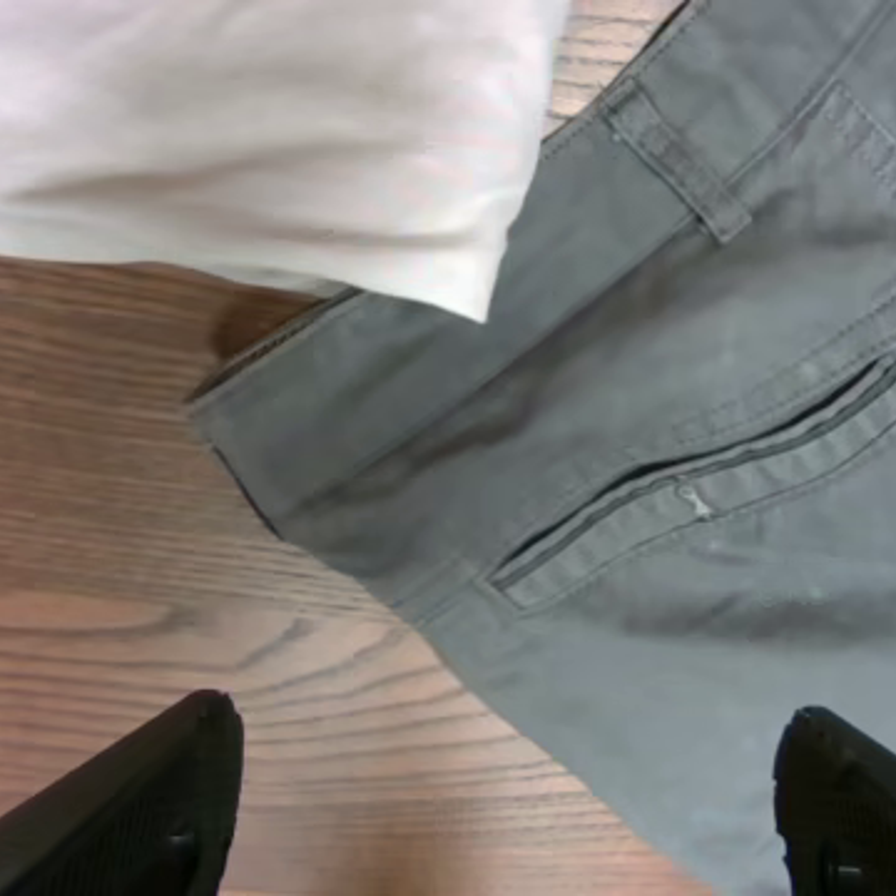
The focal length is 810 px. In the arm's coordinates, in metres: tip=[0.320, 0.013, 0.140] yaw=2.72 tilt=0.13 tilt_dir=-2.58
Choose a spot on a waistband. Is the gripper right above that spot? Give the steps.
Waistband: pixel (354, 377)
Spot straight below the gripper: (476, 388)
Offset right in the image ~ -0.035 m
Offset up in the image ~ 0.004 m
Image right, in the arm's axes = (cos(yaw), sin(yaw)) = (cos(2.72), sin(2.72)) = (-0.912, 0.409)
Image up, in the arm's axes = (-sin(yaw), cos(yaw)) = (-0.409, -0.912)
Move = offset right * image right + offset up * image up = -0.035 * (-0.912, 0.409) + 0.004 * (-0.409, -0.912) = (0.030, -0.018) m
New position = tip + move = (0.320, 0.013) + (0.030, -0.018) = (0.350, -0.005) m
Length of the move = sqrt(0.030**2 + (-0.018)**2) = 0.035 m
Lined up (within 0.02 m)? 0.035 >= 0.02, so no
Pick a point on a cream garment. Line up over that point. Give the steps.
Cream garment: pixel (282, 140)
Spot straight below the gripper: (476, 388)
Offset right in the image ~ -0.041 m
Offset up in the image ~ 0.067 m
Image right, in the arm's axes = (cos(yaw), sin(yaw)) = (cos(2.72), sin(2.72)) = (-0.912, 0.409)
Image up, in the arm's axes = (-sin(yaw), cos(yaw)) = (-0.409, -0.912)
Move = offset right * image right + offset up * image up = -0.041 * (-0.912, 0.409) + 0.067 * (-0.409, -0.912) = (0.010, -0.078) m
New position = tip + move = (0.320, 0.013) + (0.010, -0.078) = (0.330, -0.065) m
Length of the move = sqrt(0.010**2 + (-0.078)**2) = 0.079 m
Lined up before moving (within 0.02 m)? 0.079 >= 0.02, so no
